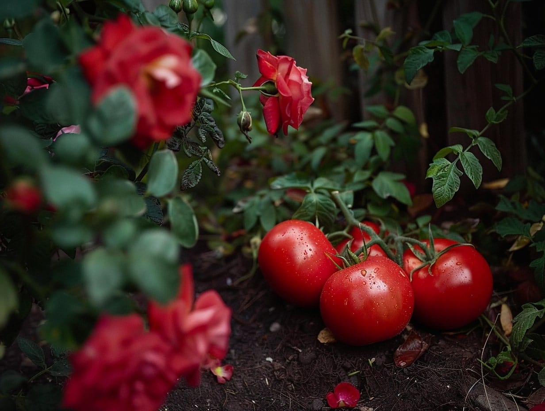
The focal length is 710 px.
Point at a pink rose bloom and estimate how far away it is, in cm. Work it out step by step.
Pixel: (144, 75)
Endpoints: (104, 25), (186, 123)
Size in pixels = sqrt((186 - 104)^2 + (123 - 25)^2) = 128 px
Physical size: about 7.1 cm
Depth = focal length * physical size / size in pixels = 710 * 7.1 / 128 = 39.4 cm
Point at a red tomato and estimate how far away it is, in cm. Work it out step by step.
Pixel: (366, 302)
Endpoints: (324, 322), (409, 282)
Size in pixels = sqrt((409 - 324)^2 + (322 - 282)^2) = 94 px
Physical size: about 7.7 cm
Depth = focal length * physical size / size in pixels = 710 * 7.7 / 94 = 58.2 cm
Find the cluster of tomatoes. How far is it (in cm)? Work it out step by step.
Pixel: (374, 283)
Endpoints: (259, 265), (488, 300)
Size in pixels = sqrt((488 - 259)^2 + (300 - 265)^2) = 232 px
Physical size: about 19.8 cm
Depth = focal length * physical size / size in pixels = 710 * 19.8 / 232 = 60.6 cm
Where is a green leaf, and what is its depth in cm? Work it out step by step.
Pixel: (155, 264)
Endpoints: (150, 229), (161, 303)
Size in pixels = sqrt((161 - 150)^2 + (303 - 229)^2) = 75 px
Physical size: about 4.0 cm
Depth = focal length * physical size / size in pixels = 710 * 4.0 / 75 = 37.9 cm
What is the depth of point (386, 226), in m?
0.702
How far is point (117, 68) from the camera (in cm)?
38.9
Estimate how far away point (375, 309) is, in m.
0.573
